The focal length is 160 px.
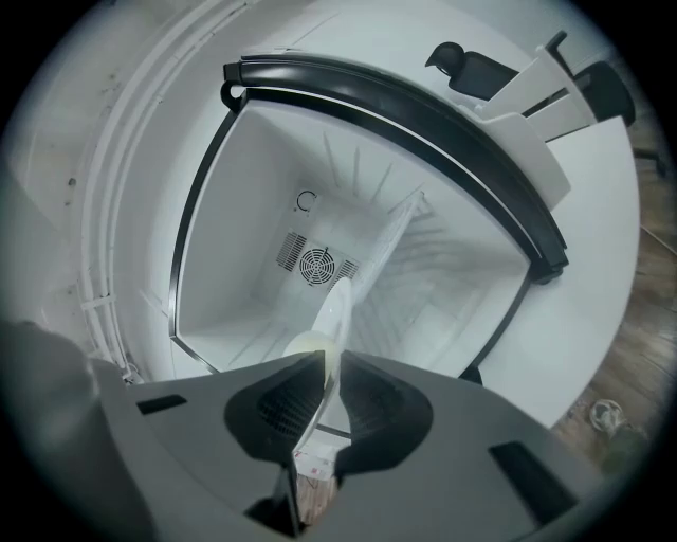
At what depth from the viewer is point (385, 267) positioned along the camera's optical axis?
1.147 feet

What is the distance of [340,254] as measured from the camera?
354mm

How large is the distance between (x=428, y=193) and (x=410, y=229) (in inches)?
6.20

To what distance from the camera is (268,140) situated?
17.9cm

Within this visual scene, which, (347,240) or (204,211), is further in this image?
(347,240)

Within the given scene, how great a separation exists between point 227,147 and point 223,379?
228 millimetres

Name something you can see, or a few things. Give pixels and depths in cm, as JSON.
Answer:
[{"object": "fan vent", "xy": [314, 263], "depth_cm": 35.5}]

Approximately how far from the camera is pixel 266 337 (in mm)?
315

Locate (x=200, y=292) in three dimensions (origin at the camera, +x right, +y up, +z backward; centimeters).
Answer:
(-21.8, -3.5, -21.5)

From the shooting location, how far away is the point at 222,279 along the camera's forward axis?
0.854 feet

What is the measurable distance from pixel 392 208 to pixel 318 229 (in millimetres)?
164

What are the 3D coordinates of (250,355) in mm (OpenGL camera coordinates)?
(-153, -153, -254)

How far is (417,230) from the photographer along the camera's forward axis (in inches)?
11.32

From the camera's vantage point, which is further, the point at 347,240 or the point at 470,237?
the point at 347,240

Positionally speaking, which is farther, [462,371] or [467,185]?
[462,371]

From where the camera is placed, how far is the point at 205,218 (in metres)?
0.170

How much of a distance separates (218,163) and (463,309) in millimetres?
397

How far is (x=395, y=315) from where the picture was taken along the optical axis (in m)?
0.367
